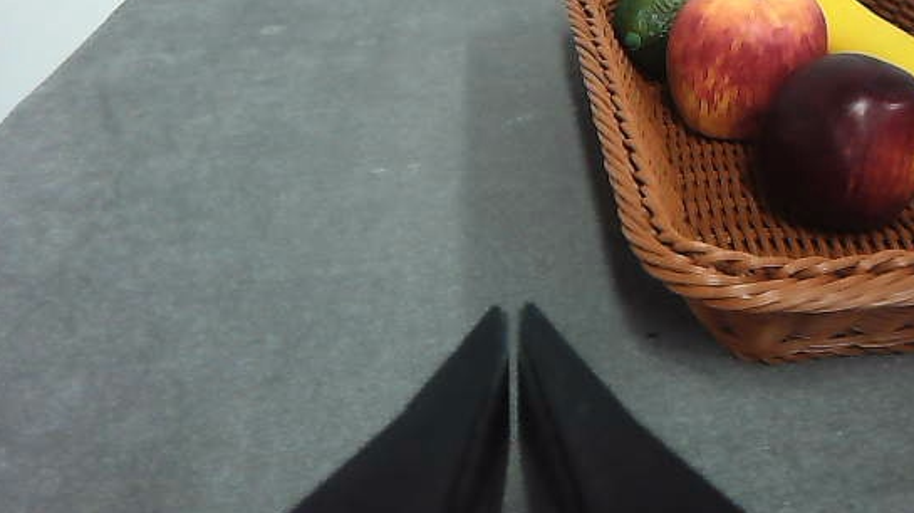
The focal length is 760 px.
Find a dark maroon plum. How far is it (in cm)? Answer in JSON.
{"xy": [849, 139], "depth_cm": 26.8}
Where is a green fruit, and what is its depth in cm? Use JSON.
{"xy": [661, 9], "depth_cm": 38.3}
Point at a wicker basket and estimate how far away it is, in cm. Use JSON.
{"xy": [753, 270], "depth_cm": 21.4}
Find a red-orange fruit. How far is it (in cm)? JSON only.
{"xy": [745, 51], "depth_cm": 31.8}
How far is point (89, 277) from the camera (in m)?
0.316
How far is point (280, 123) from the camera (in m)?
0.416
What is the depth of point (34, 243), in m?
0.337
